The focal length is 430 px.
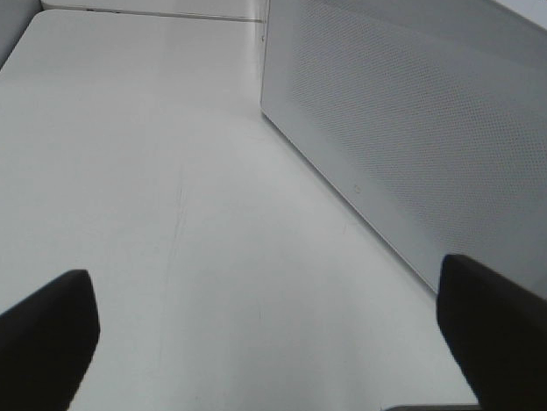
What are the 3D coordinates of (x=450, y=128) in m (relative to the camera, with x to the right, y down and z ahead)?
(0.131, -0.057, 0.322)

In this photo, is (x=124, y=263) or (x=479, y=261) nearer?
(x=479, y=261)

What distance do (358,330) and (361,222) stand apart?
4.70 inches

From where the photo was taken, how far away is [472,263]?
112mm

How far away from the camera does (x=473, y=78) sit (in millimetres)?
290

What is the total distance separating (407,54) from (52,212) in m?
0.363

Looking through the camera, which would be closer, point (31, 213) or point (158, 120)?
point (31, 213)

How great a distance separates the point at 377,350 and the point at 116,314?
22.6 cm

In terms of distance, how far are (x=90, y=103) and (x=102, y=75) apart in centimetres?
5.7

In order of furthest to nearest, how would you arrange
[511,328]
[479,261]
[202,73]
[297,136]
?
1. [202,73]
2. [297,136]
3. [479,261]
4. [511,328]

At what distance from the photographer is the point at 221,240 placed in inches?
17.04

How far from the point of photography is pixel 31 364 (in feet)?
0.300

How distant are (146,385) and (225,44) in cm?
49.0

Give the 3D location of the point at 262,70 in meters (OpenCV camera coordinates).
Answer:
(-0.013, -0.159, 0.505)

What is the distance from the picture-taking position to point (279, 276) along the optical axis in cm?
41.4

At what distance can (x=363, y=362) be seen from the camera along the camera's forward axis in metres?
0.371

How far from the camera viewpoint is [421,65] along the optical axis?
32.0 centimetres

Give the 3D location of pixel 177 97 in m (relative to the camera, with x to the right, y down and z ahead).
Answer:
(-0.126, -0.143, 0.564)

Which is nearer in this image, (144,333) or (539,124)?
(539,124)

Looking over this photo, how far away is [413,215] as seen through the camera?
1.287ft

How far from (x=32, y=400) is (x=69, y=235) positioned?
361 mm

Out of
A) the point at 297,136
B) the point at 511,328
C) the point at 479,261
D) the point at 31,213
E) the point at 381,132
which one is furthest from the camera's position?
the point at 297,136

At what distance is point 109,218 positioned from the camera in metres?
0.438
